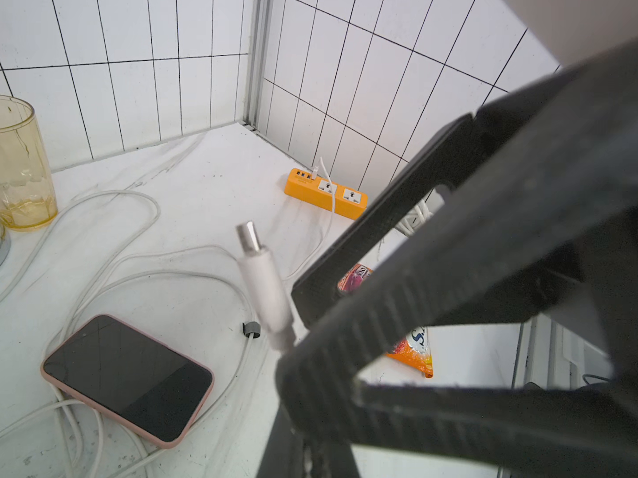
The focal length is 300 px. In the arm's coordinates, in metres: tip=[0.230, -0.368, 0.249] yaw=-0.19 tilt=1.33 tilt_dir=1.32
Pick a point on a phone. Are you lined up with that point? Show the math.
Phone: at (111, 367)
Where the gripper would land, going straight down: (293, 398)
Gap right in the image ≈ -0.126 m
Gap up in the image ≈ 0.094 m
Image right, in the arm's axes = (cos(yaw), sin(yaw)) = (cos(-0.19), sin(-0.19)) = (0.982, -0.189)
Image up, in the arm's axes = (-sin(yaw), cos(yaw)) = (0.189, 0.982)
Move = gap right × image right + gap up × image up = -0.126 × (0.982, -0.189) + 0.094 × (0.189, 0.982) = (-0.106, 0.116) m
Target = tip + move = (0.230, -0.368) + (-0.106, 0.116) = (0.124, -0.252) m
Distance to move = √((-0.106)² + 0.116²) = 0.157 m
Lined up (within 0.02 m)? 0.157 ≥ 0.02, so no
